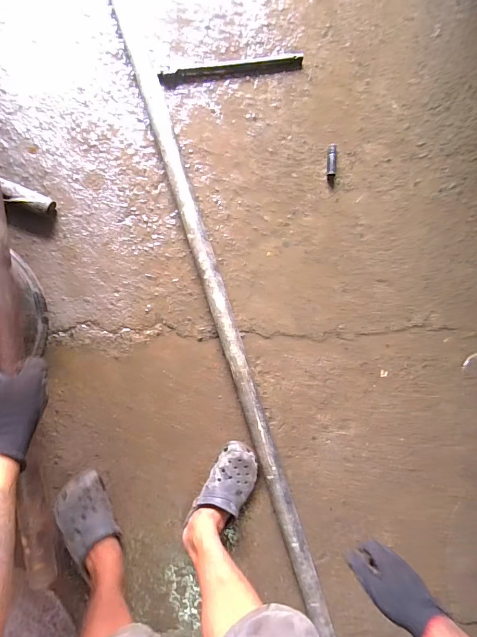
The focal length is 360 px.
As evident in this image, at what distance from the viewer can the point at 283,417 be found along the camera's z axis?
92.6 cm

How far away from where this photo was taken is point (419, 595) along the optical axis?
514mm

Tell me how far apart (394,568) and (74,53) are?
123.2cm

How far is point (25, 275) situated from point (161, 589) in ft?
2.608

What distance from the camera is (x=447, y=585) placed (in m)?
0.965

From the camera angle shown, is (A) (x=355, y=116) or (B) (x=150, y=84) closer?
(B) (x=150, y=84)

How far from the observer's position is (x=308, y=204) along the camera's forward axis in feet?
3.101

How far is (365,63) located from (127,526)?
1326mm

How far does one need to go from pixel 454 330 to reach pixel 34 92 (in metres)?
1.212

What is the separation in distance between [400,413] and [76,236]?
942 mm

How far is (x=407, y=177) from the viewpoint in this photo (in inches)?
38.55

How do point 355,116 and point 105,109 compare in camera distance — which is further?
point 355,116

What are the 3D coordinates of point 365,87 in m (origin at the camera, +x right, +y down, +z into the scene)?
(0.337, -0.612, 0.954)

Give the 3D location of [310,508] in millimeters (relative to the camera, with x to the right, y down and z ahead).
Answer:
(188, 500, 946)

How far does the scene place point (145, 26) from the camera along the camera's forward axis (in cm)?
85.5

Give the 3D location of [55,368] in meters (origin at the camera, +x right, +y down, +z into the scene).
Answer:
(-0.424, 0.116, 0.836)

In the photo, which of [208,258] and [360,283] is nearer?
[208,258]

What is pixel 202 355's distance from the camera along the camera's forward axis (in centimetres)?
89.5

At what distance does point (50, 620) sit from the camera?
0.754 meters

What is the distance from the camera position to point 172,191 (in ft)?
2.861

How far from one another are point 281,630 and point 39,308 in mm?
755
